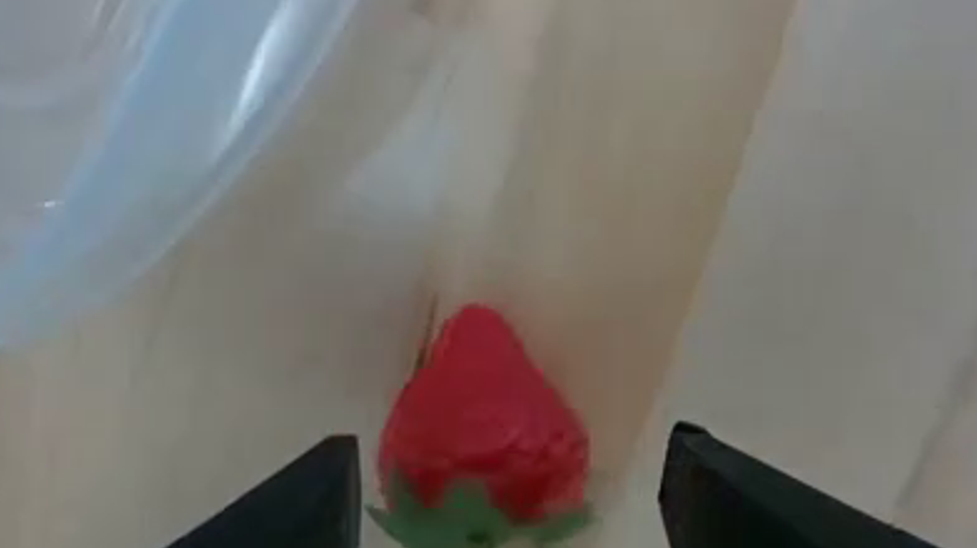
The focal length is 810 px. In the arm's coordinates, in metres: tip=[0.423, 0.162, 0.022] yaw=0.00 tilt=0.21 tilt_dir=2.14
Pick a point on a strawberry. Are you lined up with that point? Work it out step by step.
Strawberry: pixel (482, 442)
Spot straight below the gripper: (506, 464)
Gap right in the picture: about -0.003 m
Gap up in the picture: about 0.003 m
Picture right, in the arm's axes = (cos(yaw), sin(yaw)) = (cos(0.00), sin(0.00)) = (1.000, 0.000)
Picture up, in the arm's axes = (-sin(yaw), cos(yaw)) = (0.000, 1.000)
Move = gap right * picture right + gap up * picture up = -0.003 * (1.000, 0.000) + 0.003 * (0.000, 1.000) = (-0.003, 0.003) m
Goal = tip + move = (0.423, 0.162) + (-0.003, 0.003) = (0.420, 0.165) m
Distance to move = sqrt((-0.003)^2 + 0.003^2) = 0.004 m
Lined up (within 0.02 m)? 0.004 < 0.02, so yes
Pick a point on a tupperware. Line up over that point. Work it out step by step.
Tupperware: pixel (1, 95)
Spot straight below the gripper: (506, 464)
Gap right in the picture: about -0.080 m
Gap up in the picture: about 0.052 m
Picture right, in the arm's axes = (cos(yaw), sin(yaw)) = (cos(0.00), sin(0.00)) = (1.000, 0.000)
Picture up, in the arm's axes = (-sin(yaw), cos(yaw)) = (0.000, 1.000)
Move = gap right * picture right + gap up * picture up = -0.080 * (1.000, 0.000) + 0.052 * (0.000, 1.000) = (-0.080, 0.052) m
Goal = tip + move = (0.423, 0.162) + (-0.080, 0.052) = (0.343, 0.214) m
Distance to move = sqrt((-0.080)^2 + 0.052^2) = 0.095 m
Lined up before the move (within 0.02 m)? 0.095 >= 0.02, so no
